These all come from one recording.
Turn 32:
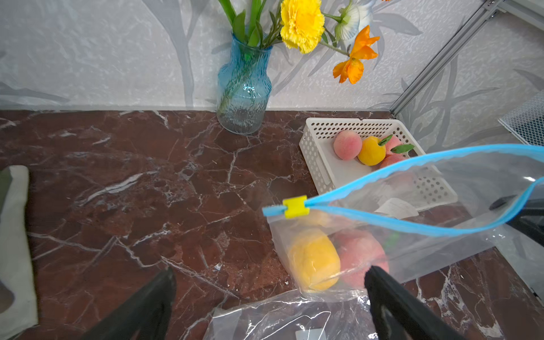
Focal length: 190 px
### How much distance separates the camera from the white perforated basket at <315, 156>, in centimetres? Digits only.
45.5

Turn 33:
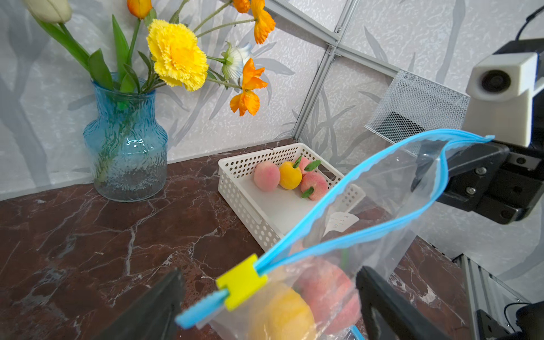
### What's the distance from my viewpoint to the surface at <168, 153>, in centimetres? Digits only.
51.0

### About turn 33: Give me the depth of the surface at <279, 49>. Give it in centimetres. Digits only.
59.1

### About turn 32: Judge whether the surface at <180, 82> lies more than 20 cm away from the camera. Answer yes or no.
yes

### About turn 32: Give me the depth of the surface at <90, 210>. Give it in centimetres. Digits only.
31.6

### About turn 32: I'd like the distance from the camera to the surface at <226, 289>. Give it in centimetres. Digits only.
31.0

